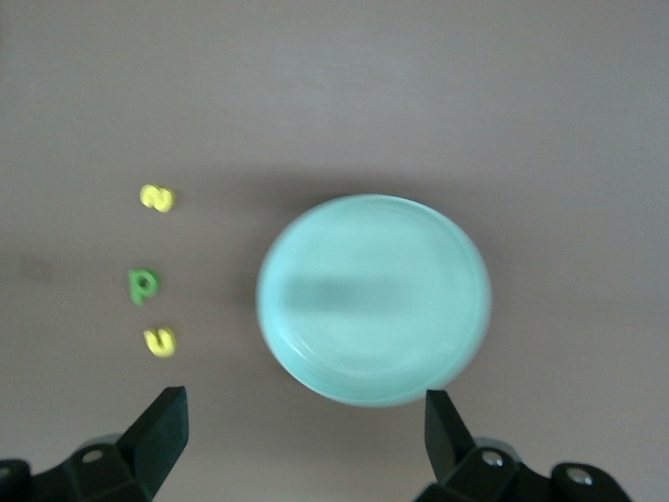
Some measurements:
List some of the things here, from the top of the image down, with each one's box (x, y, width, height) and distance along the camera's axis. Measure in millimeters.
yellow plastic letter: [140, 184, 36, 29], 350 mm
yellow plastic letter: [144, 327, 32, 31], 388 mm

